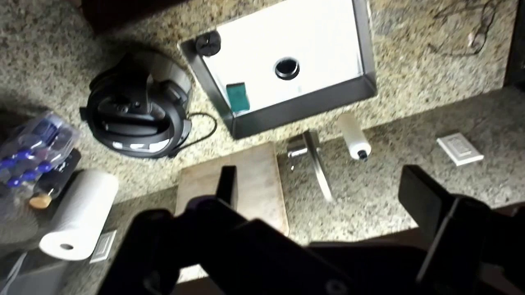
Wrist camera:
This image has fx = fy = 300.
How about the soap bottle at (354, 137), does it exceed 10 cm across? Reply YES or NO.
NO
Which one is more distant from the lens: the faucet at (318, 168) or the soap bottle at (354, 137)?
The soap bottle.
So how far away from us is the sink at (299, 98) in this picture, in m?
I'd say 1.161 m.
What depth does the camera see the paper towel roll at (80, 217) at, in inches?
About 39.5 in from the camera.
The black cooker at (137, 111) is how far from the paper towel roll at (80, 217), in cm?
Estimated: 55.1 cm.
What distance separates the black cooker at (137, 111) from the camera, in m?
It's 0.688 m away.
